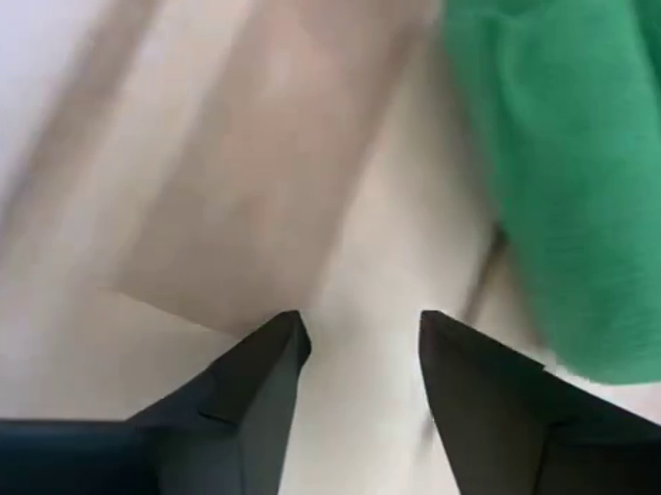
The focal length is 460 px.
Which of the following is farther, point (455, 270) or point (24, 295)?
point (455, 270)

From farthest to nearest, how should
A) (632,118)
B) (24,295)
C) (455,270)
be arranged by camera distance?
(455,270)
(632,118)
(24,295)

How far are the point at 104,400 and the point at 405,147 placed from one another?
3.68 inches

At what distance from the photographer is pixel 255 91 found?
106 mm

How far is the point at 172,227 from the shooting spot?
9.2 cm

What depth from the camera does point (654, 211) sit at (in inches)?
4.19

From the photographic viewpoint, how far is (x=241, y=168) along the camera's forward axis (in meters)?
0.100

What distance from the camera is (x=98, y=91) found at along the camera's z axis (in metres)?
0.092

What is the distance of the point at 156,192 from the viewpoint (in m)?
0.091

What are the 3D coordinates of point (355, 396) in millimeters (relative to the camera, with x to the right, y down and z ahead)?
(6, 37, 113)

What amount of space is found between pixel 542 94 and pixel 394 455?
0.306ft

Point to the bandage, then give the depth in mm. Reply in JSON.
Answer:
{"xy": [591, 178], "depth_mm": 105}

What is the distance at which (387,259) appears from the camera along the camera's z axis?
11.8 cm

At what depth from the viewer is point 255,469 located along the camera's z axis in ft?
0.215

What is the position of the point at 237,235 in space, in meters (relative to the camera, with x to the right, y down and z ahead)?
(-0.020, -0.003, 0.098)

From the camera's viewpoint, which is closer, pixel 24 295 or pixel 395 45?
pixel 24 295

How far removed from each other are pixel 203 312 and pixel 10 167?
0.150 ft

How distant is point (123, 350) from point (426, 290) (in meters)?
0.077
